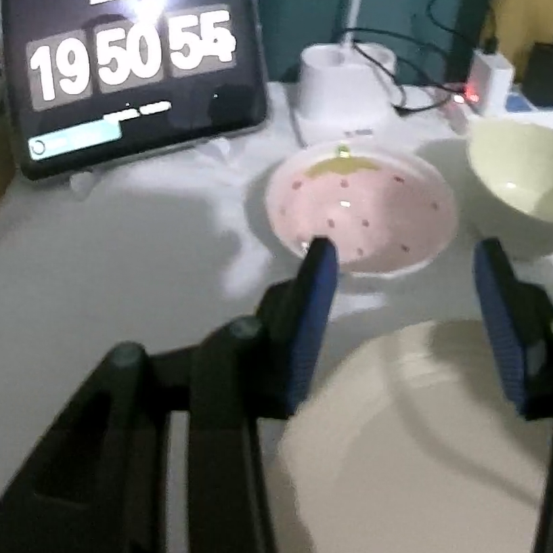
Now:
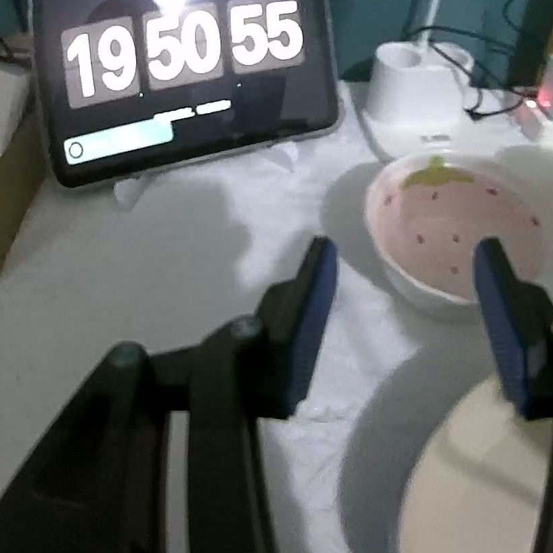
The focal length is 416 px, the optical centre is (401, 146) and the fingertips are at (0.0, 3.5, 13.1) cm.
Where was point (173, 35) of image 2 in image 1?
[120, 45]
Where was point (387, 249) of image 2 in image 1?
[298, 232]
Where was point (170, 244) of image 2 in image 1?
[117, 229]
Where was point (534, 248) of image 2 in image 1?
[434, 232]
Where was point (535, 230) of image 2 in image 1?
[435, 214]
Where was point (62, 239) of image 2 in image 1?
[27, 226]
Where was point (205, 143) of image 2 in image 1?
[149, 139]
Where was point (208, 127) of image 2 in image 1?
[151, 125]
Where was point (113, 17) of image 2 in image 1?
[69, 30]
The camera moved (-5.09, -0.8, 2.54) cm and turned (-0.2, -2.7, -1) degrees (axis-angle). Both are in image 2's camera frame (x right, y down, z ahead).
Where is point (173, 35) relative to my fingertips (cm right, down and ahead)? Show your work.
In image 1: (120, 45)
Lens distortion: too large to triangulate
Depth by eye ≈ 26.7 cm
Right of the camera ≈ -16.9 cm
Down from the camera ≈ -8.2 cm
From the fingertips = (right, down, depth) - fingertips = (-16.9, -8.2, 26.7) - (0.0, 3.5, 13.1) = (-16.9, -11.7, 13.6) cm
Between the fingers? no
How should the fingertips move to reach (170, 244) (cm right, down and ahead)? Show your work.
In image 1: (117, 229)
Lens distortion: too large to triangulate
Depth by eye ≈ 24.2 cm
Right of the camera ≈ -15.4 cm
Down from the camera ≈ 6.6 cm
From the fingertips = (right, down, depth) - fingertips = (-15.4, 6.6, 24.2) - (0.0, 3.5, 13.1) = (-15.4, 3.1, 11.1) cm
Between the fingers? no
